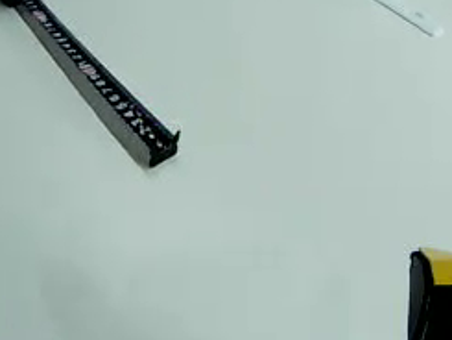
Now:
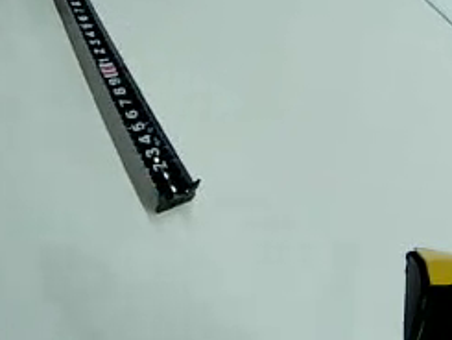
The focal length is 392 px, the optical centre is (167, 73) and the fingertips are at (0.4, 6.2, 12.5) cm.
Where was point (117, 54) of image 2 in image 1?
[91, 56]
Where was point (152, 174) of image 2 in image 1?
[141, 138]
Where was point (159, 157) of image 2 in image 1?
[143, 124]
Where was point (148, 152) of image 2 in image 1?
[134, 122]
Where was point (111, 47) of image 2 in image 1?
[85, 52]
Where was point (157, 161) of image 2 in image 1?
[143, 127]
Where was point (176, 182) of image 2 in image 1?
[161, 138]
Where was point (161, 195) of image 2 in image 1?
[152, 151]
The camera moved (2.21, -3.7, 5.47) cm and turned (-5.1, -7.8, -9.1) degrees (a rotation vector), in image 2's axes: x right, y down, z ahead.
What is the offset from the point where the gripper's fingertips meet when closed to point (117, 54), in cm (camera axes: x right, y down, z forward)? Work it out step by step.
Same point in image 1: (91, 56)
Lens distortion: small
Without the rotation = (91, 56) rotated by (5.1, 7.8, 9.1) degrees = (151, 14)
Disparity in y = 14 − 54 = -40 px
Pixels from centre = 14 − 73 = -59 px
Depth = (focal length × move down − pixels from centre × move ahead) / disparity = (392 × (-3.7) − (-59) × 5.47) / (-40) = (-1450.4 − (-322.73)) / (-40) = -1127.67 / (-40) = 28.2 cm
Right of the camera = (x − centre x) × depth / focal length = (117 − 167) × 28.2 / 392 = -3.6 cm
Down from the camera = (y − centre y) × depth / focal length = (54 − 73) × 28.2 / 392 = -1.4 cm
From the fingertips = (right, down, depth) − fingertips = (-3.6, -1.4, 28.2) − (0.4, 6.2, 12.5) = (-4.0, -7.6, 15.7) cm
Between the fingers? no
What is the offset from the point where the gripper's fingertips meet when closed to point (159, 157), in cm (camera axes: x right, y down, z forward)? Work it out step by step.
Same point in image 1: (143, 124)
Lens distortion: small
Without the rotation = (143, 124) rotated by (5.1, 7.8, 9.1) degrees = (191, 89)
Disparity in y = 89 − 157 = -68 px
Pixels from centre = 89 − 73 = 16 px
Depth = (focal length × move down − pixels from centre × move ahead) / disparity = (392 × (-3.7) − 16 × 5.47) / (-68) = (-1450.4 − 87.52) / (-68) = -1537.92 / (-68) = 22.6 cm
Right of the camera = (x − centre x) × depth / focal length = (159 − 167) × 22.6 / 392 = -0.5 cm
Down from the camera = (y − centre y) × depth / focal length = (157 − 73) × 22.6 / 392 = 4.8 cm
From the fingertips = (right, down, depth) − fingertips = (-0.5, 4.8, 22.6) − (0.4, 6.2, 12.5) = (-0.9, -1.4, 10.1) cm
Between the fingers? no
